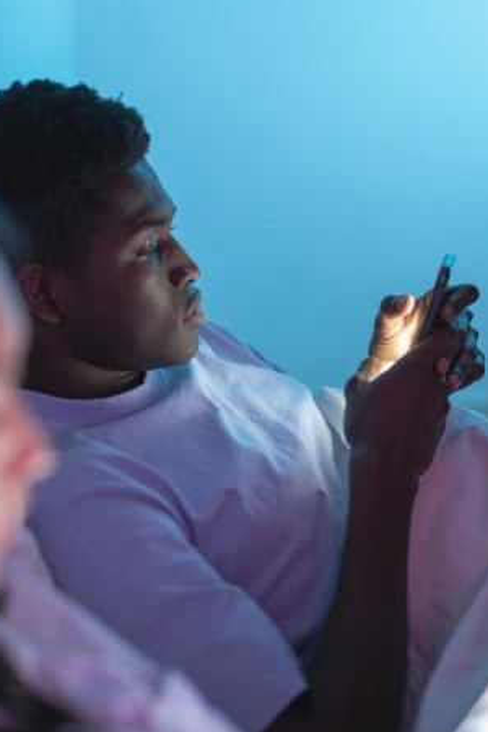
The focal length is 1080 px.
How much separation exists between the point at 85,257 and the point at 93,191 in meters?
0.07

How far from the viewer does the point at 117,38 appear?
1.98 meters

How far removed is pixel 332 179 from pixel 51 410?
1.17 metres

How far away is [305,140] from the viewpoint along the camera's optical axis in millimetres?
2076

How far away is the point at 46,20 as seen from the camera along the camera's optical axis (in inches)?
72.4

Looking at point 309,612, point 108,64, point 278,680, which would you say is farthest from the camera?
point 108,64

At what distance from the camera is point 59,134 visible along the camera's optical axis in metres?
1.07

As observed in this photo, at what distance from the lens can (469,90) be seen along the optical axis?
6.86 ft

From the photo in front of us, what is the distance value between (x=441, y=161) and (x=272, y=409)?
1076 mm

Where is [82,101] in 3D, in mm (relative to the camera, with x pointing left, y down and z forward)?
(169, -275, 1109)

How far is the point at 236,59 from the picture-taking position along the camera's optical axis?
6.66 feet

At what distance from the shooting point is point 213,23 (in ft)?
6.59

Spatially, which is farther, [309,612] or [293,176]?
[293,176]

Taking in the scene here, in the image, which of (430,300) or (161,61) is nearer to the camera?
(430,300)

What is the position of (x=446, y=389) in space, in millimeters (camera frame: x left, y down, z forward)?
(-201, 23, 1075)

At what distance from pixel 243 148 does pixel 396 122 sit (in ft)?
1.01

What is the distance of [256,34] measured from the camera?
2025mm

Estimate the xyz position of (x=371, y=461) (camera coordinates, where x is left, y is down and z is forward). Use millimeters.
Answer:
(-120, 89, 1015)

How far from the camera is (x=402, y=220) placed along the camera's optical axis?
213 cm

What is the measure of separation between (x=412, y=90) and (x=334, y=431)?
1.08 metres

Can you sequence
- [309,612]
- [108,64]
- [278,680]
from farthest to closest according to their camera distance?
1. [108,64]
2. [309,612]
3. [278,680]

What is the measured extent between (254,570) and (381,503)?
0.13 m
